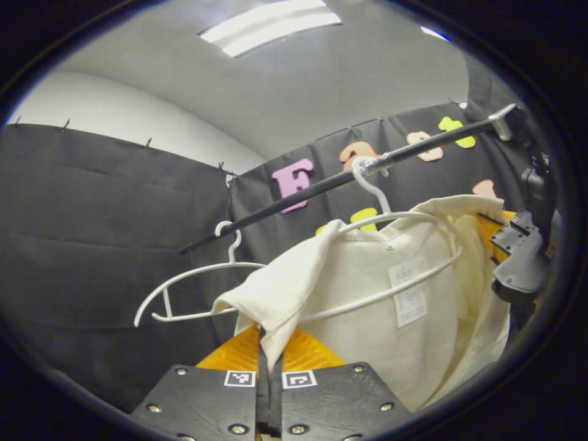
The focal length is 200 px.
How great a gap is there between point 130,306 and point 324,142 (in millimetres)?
1438

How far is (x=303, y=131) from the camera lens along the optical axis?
6.993 feet

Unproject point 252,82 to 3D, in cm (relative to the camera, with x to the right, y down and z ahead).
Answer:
(-33.3, -147.0, 137.0)

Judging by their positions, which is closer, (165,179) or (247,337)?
(247,337)

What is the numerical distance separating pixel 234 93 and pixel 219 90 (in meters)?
0.149

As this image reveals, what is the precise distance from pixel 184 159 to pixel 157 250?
0.745 m

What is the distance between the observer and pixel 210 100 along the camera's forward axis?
1.463m

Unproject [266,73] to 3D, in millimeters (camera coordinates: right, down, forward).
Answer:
(-186, -1530, 1306)

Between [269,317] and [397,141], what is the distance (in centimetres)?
112.1

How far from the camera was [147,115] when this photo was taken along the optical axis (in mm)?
1022

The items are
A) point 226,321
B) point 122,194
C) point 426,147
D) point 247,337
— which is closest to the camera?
point 247,337

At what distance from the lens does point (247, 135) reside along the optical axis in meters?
2.058

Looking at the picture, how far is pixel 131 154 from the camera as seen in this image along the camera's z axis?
0.766 metres

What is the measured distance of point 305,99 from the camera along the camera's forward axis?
1.677m

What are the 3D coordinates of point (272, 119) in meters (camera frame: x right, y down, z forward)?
(-0.204, -1.259, 1.888)

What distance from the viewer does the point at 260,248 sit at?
109.0 cm

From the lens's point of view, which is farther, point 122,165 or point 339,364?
point 122,165

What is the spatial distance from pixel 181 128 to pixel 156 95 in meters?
0.625

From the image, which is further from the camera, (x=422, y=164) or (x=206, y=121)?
(x=206, y=121)

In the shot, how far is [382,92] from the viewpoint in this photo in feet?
5.124

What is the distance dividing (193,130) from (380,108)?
6.736 feet

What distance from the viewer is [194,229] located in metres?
0.975

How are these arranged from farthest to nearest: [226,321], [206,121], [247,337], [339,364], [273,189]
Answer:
[206,121] > [273,189] > [226,321] > [247,337] > [339,364]
